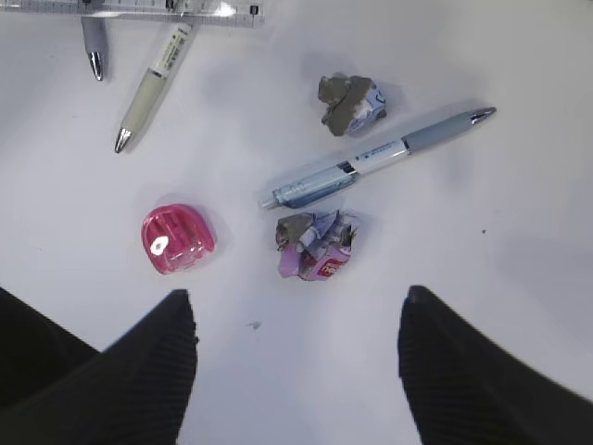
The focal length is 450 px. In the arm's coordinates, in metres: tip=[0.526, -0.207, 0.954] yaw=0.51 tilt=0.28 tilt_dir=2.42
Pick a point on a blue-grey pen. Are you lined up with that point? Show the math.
Blue-grey pen: pixel (321, 184)
Going straight down, the gripper lands at: (314, 204)
Error right in the picture ≈ 0.005 m
Error up in the picture ≈ 0.012 m
Picture right, in the arm's axes = (cos(yaw), sin(yaw)) = (cos(0.51), sin(0.51)) = (0.873, 0.488)
Picture up, in the arm's axes = (-sin(yaw), cos(yaw)) = (-0.488, 0.873)
Move = error right × picture right + error up × picture up = 0.005 × (0.873, 0.488) + 0.012 × (-0.488, 0.873) = (-0.001, 0.013) m
New position = tip + move = (0.526, -0.207) + (-0.001, 0.013) = (0.525, -0.194) m
Distance to move = √((-0.001)² + 0.013²) = 0.013 m
Lined up (within 0.02 m)? 0.013 < 0.02, so yes
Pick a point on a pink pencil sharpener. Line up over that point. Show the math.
Pink pencil sharpener: pixel (178, 238)
Going straight down, the gripper lands at: (314, 204)
Error right in the picture ≈ -0.081 m
Error up in the picture ≈ -0.019 m
Picture right, in the arm's axes = (cos(yaw), sin(yaw)) = (cos(0.51), sin(0.51)) = (0.873, 0.488)
Picture up, in the arm's axes = (-sin(yaw), cos(yaw)) = (-0.488, 0.873)
Move = error right × picture right + error up × picture up = -0.081 × (0.873, 0.488) + (-0.019) × (-0.488, 0.873) = (-0.061, -0.056) m
New position = tip + move = (0.526, -0.207) + (-0.061, -0.056) = (0.465, -0.263) m
Distance to move = √((-0.061)² + (-0.056)²) = 0.083 m
Lined up before the move (within 0.02 m)? 0.083 ≥ 0.02, so no
